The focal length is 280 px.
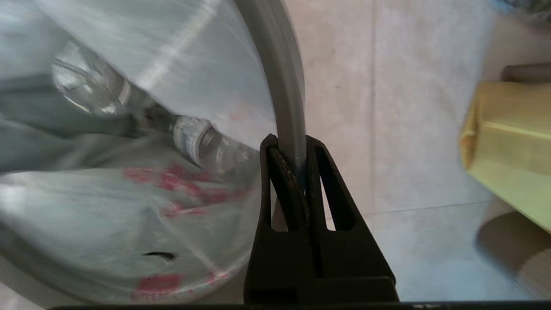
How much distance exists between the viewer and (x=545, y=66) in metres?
0.40

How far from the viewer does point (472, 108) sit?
45.6 cm

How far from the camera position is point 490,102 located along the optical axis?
1.365 feet

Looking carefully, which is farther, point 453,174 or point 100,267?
point 453,174

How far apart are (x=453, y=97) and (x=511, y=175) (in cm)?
14.9

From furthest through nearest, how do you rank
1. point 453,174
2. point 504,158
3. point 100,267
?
point 453,174 > point 504,158 > point 100,267

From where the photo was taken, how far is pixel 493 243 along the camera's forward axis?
505mm

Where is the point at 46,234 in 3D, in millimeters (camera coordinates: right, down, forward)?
(-158, 54, 190)

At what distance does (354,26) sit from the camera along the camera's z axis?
0.42m

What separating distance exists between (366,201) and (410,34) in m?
0.29

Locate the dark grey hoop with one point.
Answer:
(286, 86)

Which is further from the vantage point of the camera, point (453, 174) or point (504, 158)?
point (453, 174)

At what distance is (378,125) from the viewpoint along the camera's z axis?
0.47m

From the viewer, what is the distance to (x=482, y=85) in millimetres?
448

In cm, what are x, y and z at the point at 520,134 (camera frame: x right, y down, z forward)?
(34.1, -3.0, 37.3)

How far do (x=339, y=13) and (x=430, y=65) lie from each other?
6.80 inches

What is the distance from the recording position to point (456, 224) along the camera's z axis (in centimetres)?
53.8

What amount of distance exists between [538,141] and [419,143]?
0.520ft
